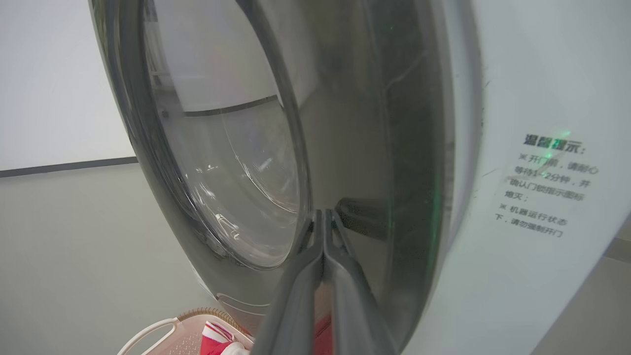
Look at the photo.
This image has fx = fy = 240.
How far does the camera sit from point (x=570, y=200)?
8.4cm
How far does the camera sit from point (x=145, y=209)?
90.7cm
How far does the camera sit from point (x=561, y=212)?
8.6cm
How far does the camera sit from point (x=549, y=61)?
7.5cm
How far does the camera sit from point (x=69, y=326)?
49.0cm
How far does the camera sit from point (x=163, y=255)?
69.2cm
